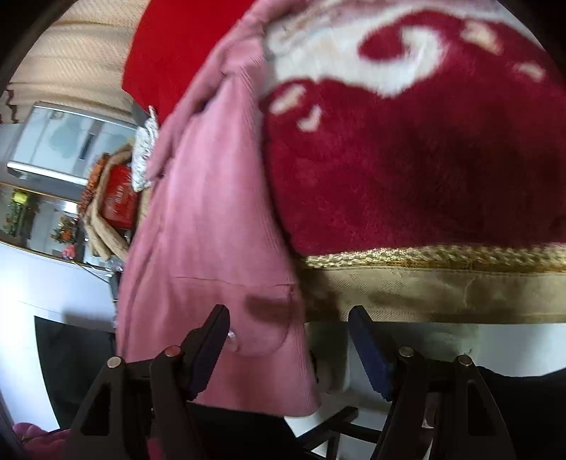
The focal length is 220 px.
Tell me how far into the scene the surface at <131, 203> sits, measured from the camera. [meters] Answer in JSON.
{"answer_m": 0.80}
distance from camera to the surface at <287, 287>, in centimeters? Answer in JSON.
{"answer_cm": 11}
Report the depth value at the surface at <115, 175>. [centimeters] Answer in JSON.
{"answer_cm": 73}
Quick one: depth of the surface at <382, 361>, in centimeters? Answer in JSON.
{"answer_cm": 6}
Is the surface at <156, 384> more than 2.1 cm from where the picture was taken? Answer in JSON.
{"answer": true}
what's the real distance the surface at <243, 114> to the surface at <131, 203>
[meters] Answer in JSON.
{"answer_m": 1.00}
